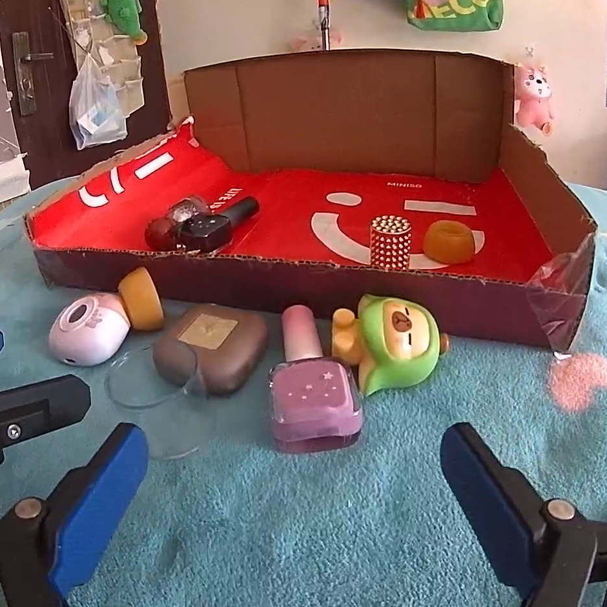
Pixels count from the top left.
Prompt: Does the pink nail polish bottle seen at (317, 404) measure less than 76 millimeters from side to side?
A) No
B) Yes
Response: B

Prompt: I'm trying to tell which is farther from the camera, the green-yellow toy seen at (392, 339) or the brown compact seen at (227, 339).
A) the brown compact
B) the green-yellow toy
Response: A

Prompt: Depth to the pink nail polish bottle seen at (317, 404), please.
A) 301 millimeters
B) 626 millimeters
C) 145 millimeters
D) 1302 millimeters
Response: C

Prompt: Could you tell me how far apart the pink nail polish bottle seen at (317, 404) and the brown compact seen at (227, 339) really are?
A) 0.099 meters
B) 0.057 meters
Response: B

